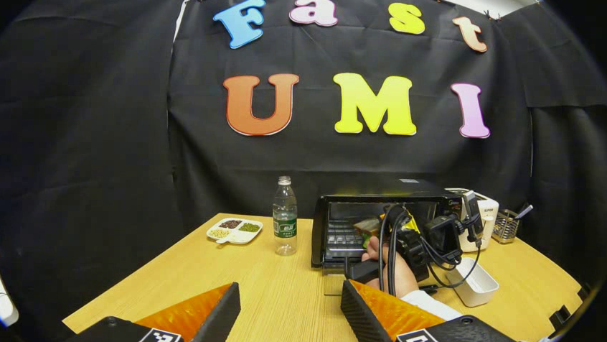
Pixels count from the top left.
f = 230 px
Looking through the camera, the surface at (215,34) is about 82 centimeters away.
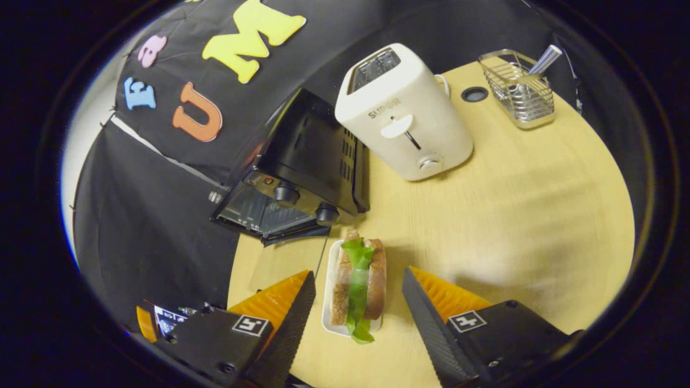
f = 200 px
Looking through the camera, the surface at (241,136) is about 74 centimeters away.
